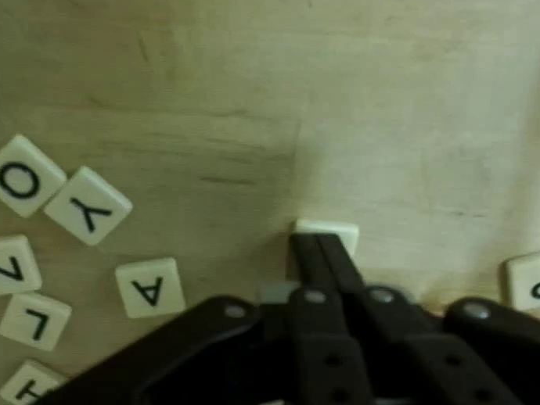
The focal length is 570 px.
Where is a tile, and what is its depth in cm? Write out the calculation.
Location: (150, 288)
Edges: (119, 293), (181, 284)
Size in pixels = sqrt((181 - 119)^2 + (293 - 284)^2) = 63 px
True size: about 2.0 cm
Distance from the camera = focal length * true size / size in pixels = 570 * 2.0 / 63 = 18.1 cm
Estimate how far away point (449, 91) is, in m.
0.153
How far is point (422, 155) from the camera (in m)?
0.161
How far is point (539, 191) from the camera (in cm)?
16.7
